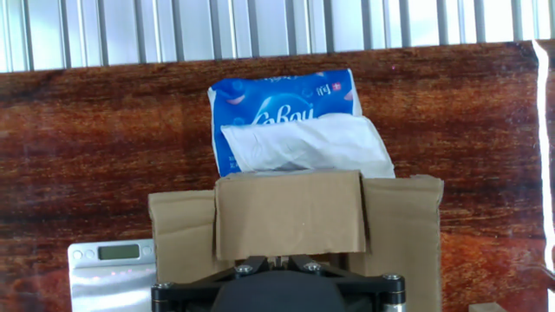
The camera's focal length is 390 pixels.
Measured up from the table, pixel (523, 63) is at 0 centimetres.
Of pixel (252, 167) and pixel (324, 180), pixel (252, 167) is lower.
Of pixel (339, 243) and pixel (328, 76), pixel (328, 76) is lower.
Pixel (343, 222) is 14 centimetres above the table.
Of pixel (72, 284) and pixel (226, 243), pixel (72, 284) is lower.
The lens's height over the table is 42 centimetres.
